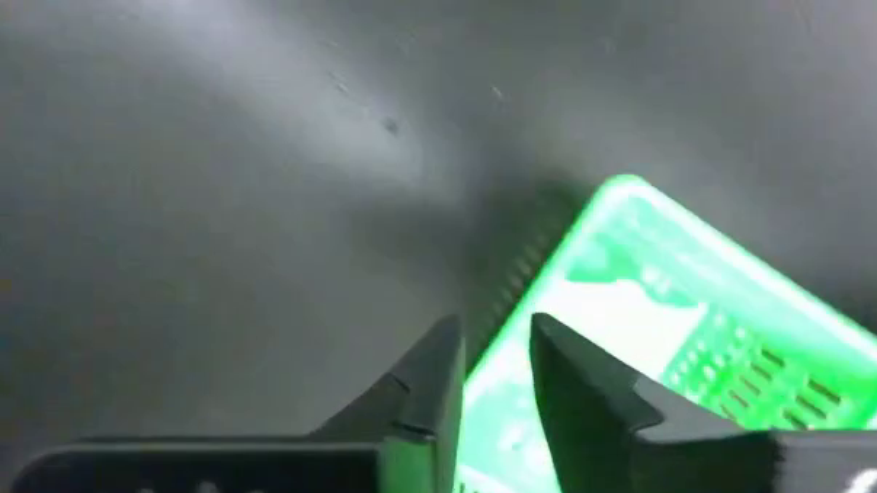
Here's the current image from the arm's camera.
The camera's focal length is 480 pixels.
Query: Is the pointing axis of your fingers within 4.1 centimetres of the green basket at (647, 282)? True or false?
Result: False
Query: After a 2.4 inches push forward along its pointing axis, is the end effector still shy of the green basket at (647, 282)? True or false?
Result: True
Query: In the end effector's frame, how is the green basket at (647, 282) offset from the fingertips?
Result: 6.6 centimetres right, 2.3 centimetres down and 8.7 centimetres forward
